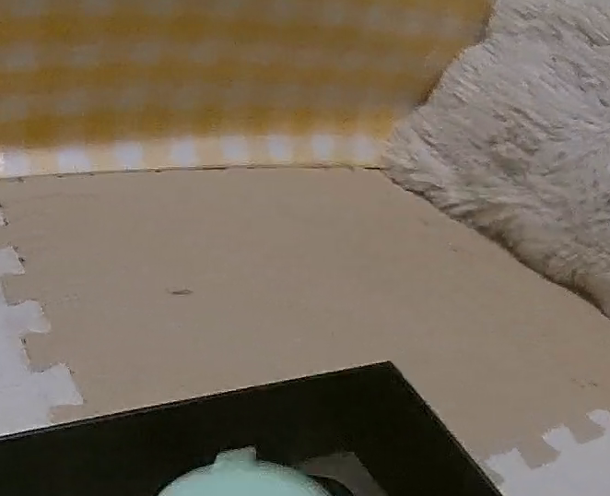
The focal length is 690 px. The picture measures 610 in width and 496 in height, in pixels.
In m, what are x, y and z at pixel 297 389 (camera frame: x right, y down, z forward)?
(-0.002, 0.044, 0.212)

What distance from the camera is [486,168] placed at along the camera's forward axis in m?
0.50

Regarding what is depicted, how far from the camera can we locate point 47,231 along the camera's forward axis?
36.5cm

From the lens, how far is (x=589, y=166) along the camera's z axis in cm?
44.9

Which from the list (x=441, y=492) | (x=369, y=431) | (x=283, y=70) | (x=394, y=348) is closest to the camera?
(x=441, y=492)

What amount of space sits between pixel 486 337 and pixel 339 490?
198 millimetres

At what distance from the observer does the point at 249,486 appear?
15.1cm

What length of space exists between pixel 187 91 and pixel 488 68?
22.9 centimetres

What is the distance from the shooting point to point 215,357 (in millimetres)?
315

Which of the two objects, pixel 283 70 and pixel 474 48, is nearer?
pixel 283 70

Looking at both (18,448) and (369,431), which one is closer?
(18,448)

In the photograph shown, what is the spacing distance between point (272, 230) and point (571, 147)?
0.716 ft

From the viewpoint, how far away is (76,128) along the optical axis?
1.372ft

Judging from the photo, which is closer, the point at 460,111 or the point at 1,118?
the point at 1,118

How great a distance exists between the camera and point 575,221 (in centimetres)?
45.9

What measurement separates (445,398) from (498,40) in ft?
1.00

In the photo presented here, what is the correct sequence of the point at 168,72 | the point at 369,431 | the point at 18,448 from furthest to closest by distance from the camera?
1. the point at 168,72
2. the point at 369,431
3. the point at 18,448

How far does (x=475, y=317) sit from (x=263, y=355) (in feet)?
0.50

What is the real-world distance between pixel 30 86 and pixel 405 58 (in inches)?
10.87

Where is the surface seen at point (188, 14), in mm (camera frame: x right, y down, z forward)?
(-66, -141, 391)

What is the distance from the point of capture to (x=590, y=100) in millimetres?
452

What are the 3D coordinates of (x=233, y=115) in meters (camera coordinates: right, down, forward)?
(-0.049, -0.094, 0.477)

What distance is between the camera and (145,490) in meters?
0.20
